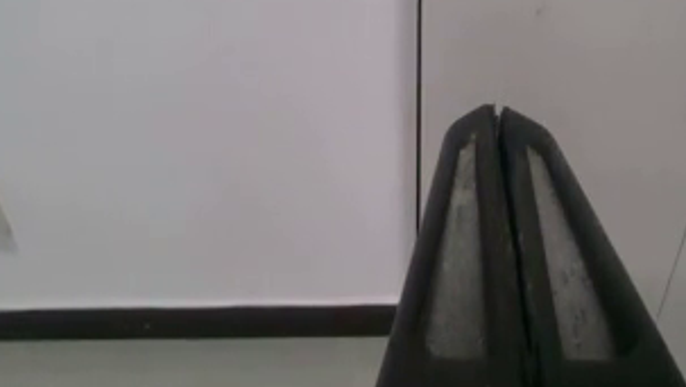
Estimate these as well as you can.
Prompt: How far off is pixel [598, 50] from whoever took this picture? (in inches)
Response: ~21.8 inches.

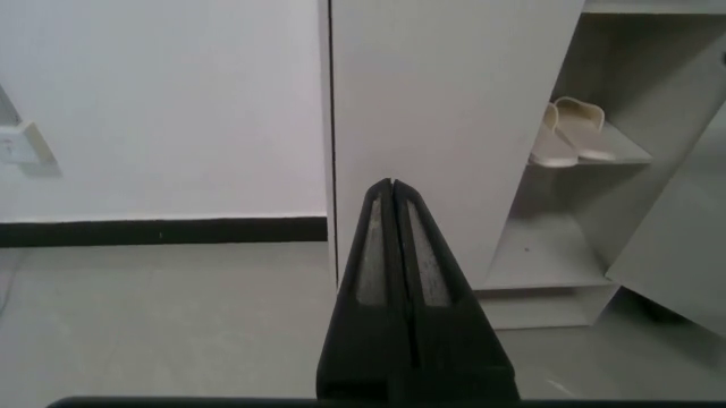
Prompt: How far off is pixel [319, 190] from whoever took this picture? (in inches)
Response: ~34.1 inches.

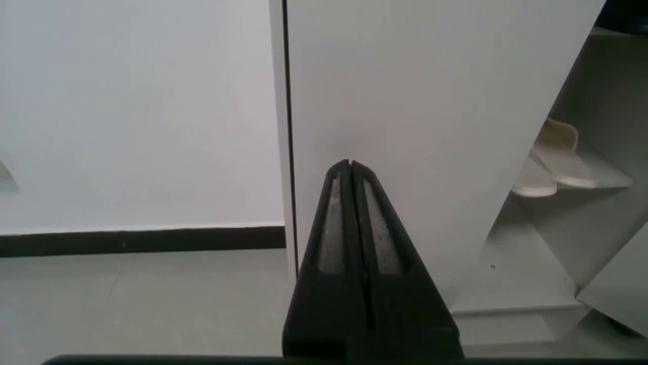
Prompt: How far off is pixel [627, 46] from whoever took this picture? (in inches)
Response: ~20.3 inches.

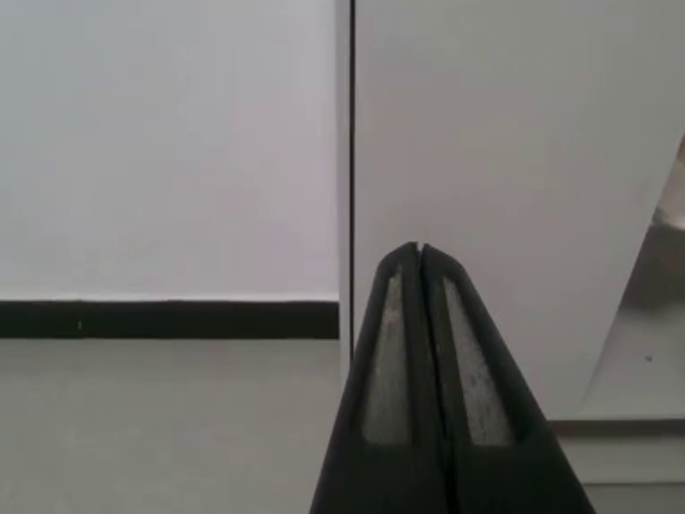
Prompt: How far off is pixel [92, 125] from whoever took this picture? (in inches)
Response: ~30.6 inches.

